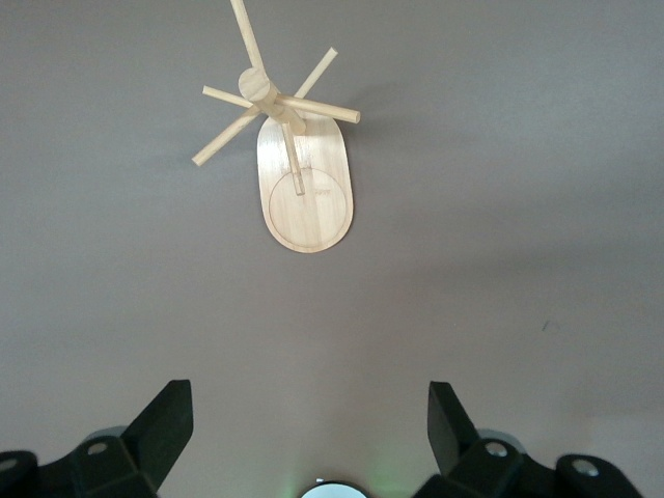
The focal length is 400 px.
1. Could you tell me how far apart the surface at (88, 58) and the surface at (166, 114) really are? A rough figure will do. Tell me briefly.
~14 cm
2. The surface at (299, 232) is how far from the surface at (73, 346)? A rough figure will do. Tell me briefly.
Estimated: 43 cm.
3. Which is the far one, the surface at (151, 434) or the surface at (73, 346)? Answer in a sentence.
The farther one is the surface at (73, 346).
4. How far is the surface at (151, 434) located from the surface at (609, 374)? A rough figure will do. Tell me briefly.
Looks like 75 cm.
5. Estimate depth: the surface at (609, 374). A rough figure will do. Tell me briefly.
Looks like 65 cm.
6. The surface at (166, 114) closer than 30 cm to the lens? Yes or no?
No
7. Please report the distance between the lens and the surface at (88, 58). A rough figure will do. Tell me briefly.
About 58 cm from the camera.
